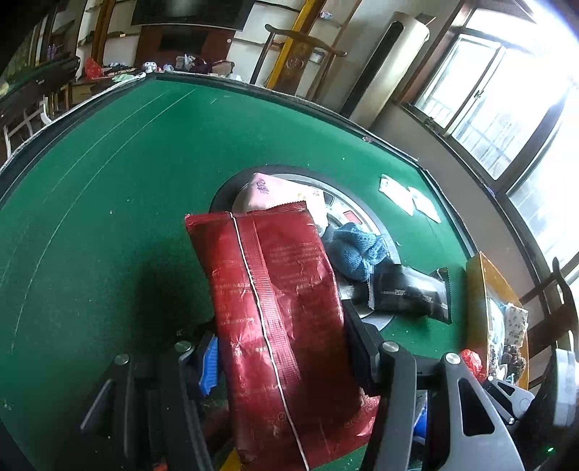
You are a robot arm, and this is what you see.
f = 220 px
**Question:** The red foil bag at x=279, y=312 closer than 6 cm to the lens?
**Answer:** No

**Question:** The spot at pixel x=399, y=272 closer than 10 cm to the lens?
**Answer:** No

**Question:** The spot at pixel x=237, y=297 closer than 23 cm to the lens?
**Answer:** Yes

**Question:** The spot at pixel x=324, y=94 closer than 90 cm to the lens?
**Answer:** No

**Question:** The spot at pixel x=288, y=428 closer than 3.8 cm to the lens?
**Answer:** No

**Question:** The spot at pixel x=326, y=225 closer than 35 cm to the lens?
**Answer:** Yes

